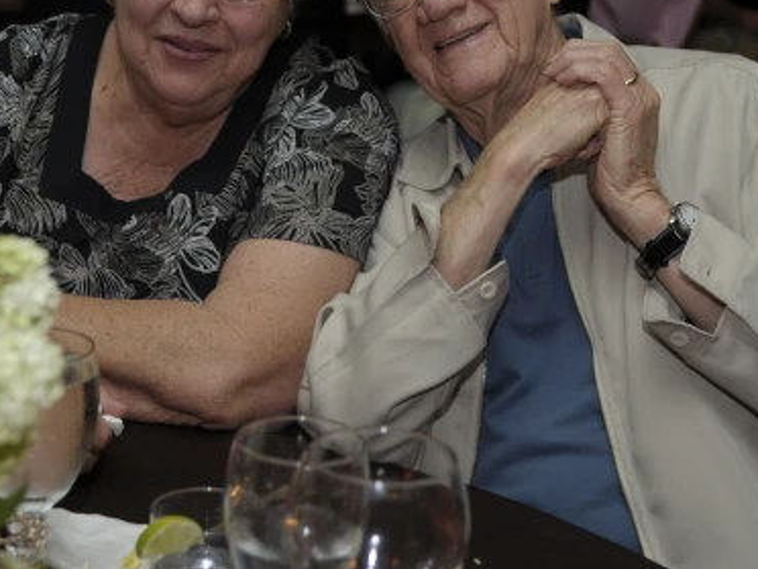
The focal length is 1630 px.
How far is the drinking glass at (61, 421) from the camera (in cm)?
119.2
